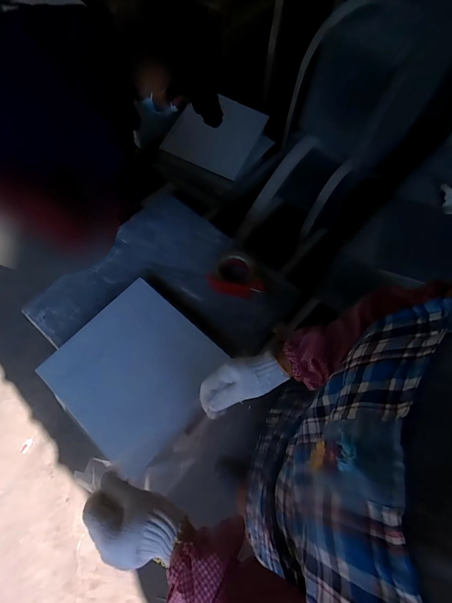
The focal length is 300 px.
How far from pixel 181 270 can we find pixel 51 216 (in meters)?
0.932

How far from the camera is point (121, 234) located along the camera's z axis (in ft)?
2.820

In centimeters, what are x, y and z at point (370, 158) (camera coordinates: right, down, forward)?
(55.2, -54.8, 115.1)

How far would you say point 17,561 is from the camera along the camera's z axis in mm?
1067

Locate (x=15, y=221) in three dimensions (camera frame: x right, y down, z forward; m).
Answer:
(-0.942, -0.359, 1.351)

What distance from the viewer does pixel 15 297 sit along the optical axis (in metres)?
1.468

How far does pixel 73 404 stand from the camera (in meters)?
0.675

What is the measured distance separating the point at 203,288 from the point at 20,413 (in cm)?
105.7

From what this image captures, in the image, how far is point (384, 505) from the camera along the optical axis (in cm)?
17.8

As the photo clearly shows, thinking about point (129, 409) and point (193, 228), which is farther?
point (193, 228)

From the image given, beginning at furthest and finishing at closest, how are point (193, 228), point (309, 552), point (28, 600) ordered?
point (28, 600), point (193, 228), point (309, 552)

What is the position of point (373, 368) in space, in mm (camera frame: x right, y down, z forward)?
(120, 55, 246)

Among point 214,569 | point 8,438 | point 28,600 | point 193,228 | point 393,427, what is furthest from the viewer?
point 8,438

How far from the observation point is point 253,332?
77.9 cm

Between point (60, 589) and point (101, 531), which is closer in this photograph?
point (101, 531)

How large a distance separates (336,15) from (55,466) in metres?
2.014

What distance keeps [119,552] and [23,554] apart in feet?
3.718

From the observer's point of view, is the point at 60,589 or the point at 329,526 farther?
the point at 60,589

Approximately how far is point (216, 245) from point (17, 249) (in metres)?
0.839

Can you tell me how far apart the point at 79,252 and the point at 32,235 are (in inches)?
8.18

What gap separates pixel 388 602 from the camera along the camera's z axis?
0.158 metres

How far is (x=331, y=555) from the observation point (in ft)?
0.646

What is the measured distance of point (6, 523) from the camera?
1.107 metres
